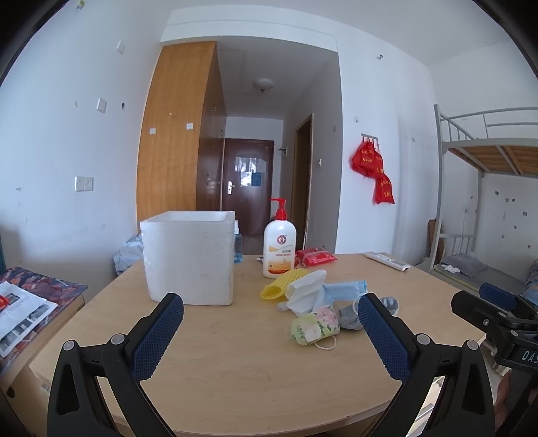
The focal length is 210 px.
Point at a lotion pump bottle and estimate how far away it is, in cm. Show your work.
Position in the image: (279, 247)
Edges: (263, 237), (296, 239)
Apparent size = sqrt((296 - 263)^2 + (239 - 237)^2) = 33 px
Physical size: about 7.8 cm
Distance from the camera = focal length * physical size / apparent size = 210 * 7.8 / 33 = 49.6 cm
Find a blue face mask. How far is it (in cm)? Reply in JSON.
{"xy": [343, 291], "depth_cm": 36.4}
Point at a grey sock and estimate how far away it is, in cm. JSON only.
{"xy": [350, 316], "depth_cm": 31.1}
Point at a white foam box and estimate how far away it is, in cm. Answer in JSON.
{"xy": [190, 257], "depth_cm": 33.9}
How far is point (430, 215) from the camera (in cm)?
198.5
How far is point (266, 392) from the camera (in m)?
0.184
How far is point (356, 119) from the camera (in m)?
1.616
